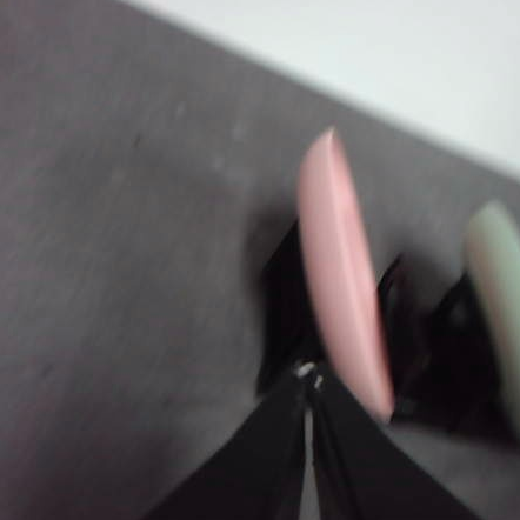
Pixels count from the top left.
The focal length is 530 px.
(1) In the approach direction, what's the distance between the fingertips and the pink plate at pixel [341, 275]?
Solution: About 6.2 inches.
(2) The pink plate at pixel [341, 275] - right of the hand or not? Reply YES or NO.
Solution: YES.
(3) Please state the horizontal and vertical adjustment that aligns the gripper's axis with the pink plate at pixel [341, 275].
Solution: Right 0.6 inches; down 1.6 inches.
